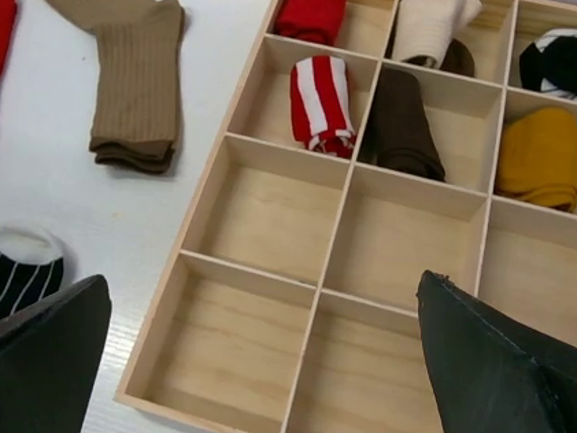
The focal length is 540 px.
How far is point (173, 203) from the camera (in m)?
0.47
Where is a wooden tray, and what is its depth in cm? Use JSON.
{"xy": [278, 345], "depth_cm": 41.7}
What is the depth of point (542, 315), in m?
0.42
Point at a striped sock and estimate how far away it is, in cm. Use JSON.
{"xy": [14, 267], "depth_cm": 43.7}
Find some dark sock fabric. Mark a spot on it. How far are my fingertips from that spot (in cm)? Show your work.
Where the fingertips would meet: pixel (260, 287), depth ≈ 14.9 cm
Dark sock fabric: pixel (400, 134), depth ≈ 43.9 cm
Forward = object depth - fingertip depth = 43.9 - 14.9 = 29.0 cm
Right of the fingertips ≈ 10.4 cm
Down from the fingertips ≈ -8.8 cm
Total distance = √(forward² + right² + down²) = √(29.0² + 10.4² + (-8.8)²) = 32.0 cm
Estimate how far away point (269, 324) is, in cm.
42.4
